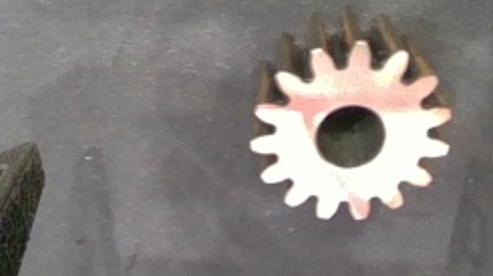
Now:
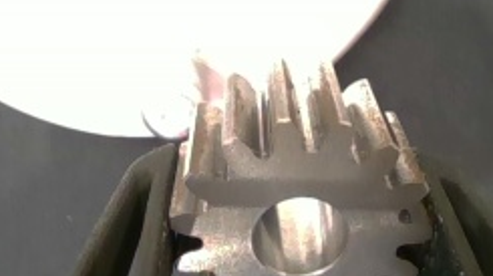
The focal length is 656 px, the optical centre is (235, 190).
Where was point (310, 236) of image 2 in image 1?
moved
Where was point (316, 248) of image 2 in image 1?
moved
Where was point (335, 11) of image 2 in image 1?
out of view
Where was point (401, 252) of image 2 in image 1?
on the gripper
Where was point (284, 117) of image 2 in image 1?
moved
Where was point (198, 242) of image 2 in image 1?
on the gripper
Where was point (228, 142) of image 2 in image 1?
moved
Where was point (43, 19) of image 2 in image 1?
out of view
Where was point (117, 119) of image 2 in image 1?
out of view
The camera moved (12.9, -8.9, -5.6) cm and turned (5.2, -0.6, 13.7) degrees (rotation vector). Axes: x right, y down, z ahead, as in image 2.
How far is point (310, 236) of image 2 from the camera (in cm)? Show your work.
Match in image 1: it moved, so can't triangulate
Estimated depth ≈ 11.2 cm
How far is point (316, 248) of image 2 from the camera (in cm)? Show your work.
Match in image 1: it moved, so can't triangulate
Estimated depth ≈ 11.0 cm
